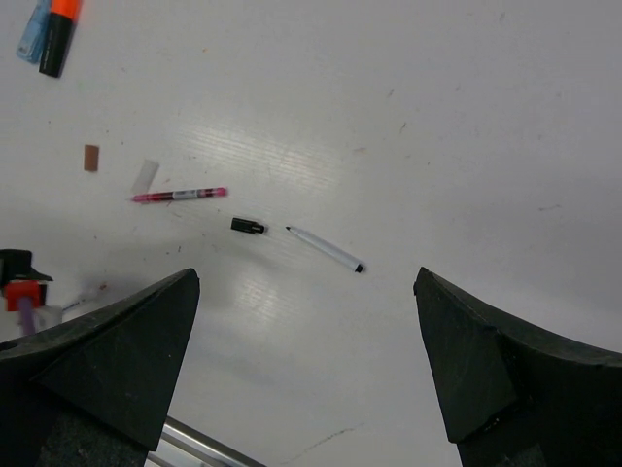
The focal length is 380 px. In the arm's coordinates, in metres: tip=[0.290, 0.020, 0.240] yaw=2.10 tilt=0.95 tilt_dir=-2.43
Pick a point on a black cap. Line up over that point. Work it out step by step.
Black cap: at (238, 224)
Going straight down, the gripper lands at: (373, 262)
Offset right in the picture ≈ -0.137 m
Offset up in the picture ≈ 0.039 m
Picture right, in the arm's axes = (cos(yaw), sin(yaw)) = (cos(2.10), sin(2.10)) = (-0.505, 0.863)
Picture up, in the arm's axes = (-sin(yaw), cos(yaw)) = (-0.863, -0.505)
Move = offset right · picture right + offset up · picture up = -0.137 · (-0.505, 0.863) + 0.039 · (-0.863, -0.505) = (0.036, -0.138) m
Target = tip + move = (0.290, 0.020) + (0.036, -0.138) = (0.326, -0.118) m
Distance to move = √(0.036² + (-0.138)²) = 0.143 m
Lined up to begin with (within 0.02 m)? 0.143 ≥ 0.02, so no
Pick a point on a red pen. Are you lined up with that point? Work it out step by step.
Red pen: at (206, 192)
Going straight down, the gripper lands at: (373, 262)
Offset right in the picture ≈ -0.177 m
Offset up in the picture ≈ 0.074 m
Picture right, in the arm's axes = (cos(yaw), sin(yaw)) = (cos(2.10), sin(2.10)) = (-0.505, 0.863)
Picture up, in the arm's axes = (-sin(yaw), cos(yaw)) = (-0.863, -0.505)
Move = offset right · picture right + offset up · picture up = -0.177 · (-0.505, 0.863) + 0.074 · (-0.863, -0.505) = (0.026, -0.190) m
Target = tip + move = (0.290, 0.020) + (0.026, -0.190) = (0.316, -0.170) m
Distance to move = √(0.026² + (-0.190)²) = 0.192 m
Lined up (within 0.02 m)? 0.192 ≥ 0.02, so no
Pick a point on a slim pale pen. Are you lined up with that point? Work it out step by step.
Slim pale pen: at (307, 237)
Going straight down, the gripper lands at: (373, 262)
Offset right in the picture ≈ -0.066 m
Offset up in the picture ≈ 0.024 m
Picture right, in the arm's axes = (cos(yaw), sin(yaw)) = (cos(2.10), sin(2.10)) = (-0.505, 0.863)
Picture up, in the arm's axes = (-sin(yaw), cos(yaw)) = (-0.863, -0.505)
Move = offset right · picture right + offset up · picture up = -0.066 · (-0.505, 0.863) + 0.024 · (-0.863, -0.505) = (0.013, -0.069) m
Target = tip + move = (0.290, 0.020) + (0.013, -0.069) = (0.303, -0.049) m
Distance to move = √(0.013² + (-0.069)²) = 0.070 m
Lined up (within 0.02 m)? 0.070 ≥ 0.02, so no
